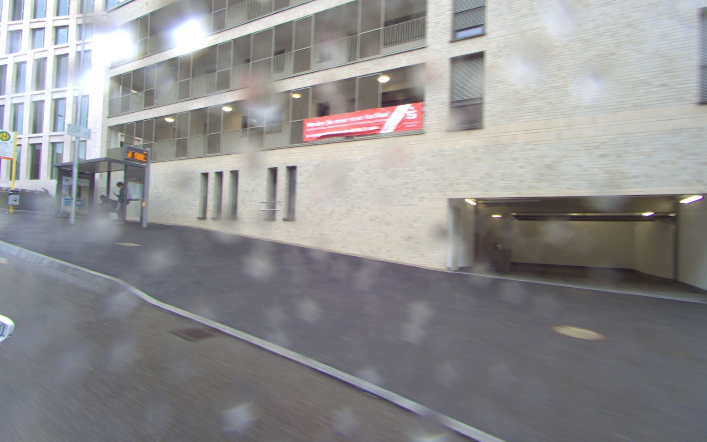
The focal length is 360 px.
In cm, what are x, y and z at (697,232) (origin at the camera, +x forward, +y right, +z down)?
(1123, 1057, 4)

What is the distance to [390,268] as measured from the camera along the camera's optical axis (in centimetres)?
1123

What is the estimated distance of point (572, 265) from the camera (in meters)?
21.1

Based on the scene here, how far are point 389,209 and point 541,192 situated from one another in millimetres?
4792

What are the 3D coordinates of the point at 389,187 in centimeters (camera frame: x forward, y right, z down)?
(1288, 123, -147)

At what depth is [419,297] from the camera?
25.7ft

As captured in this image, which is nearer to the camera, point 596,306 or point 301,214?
point 596,306

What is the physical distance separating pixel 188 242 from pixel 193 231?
3.03 metres

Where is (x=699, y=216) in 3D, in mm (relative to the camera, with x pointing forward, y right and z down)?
(11059, 10486, -431)

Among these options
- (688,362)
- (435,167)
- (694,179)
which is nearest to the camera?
(688,362)

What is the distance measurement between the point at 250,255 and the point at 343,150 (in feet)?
17.3

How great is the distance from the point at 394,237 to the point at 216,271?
6322 mm

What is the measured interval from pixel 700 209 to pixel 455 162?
24.4 ft

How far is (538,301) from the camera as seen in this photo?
8.18m

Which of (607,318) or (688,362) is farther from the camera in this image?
(607,318)

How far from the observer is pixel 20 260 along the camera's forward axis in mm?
8042

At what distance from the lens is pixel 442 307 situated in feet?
23.3

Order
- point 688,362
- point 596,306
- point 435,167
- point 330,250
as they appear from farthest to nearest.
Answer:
1. point 330,250
2. point 435,167
3. point 596,306
4. point 688,362

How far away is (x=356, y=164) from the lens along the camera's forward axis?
13566mm

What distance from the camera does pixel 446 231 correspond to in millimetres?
11871

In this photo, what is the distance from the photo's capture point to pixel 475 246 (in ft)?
52.9

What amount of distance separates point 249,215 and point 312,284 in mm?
8815

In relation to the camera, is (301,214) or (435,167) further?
(301,214)
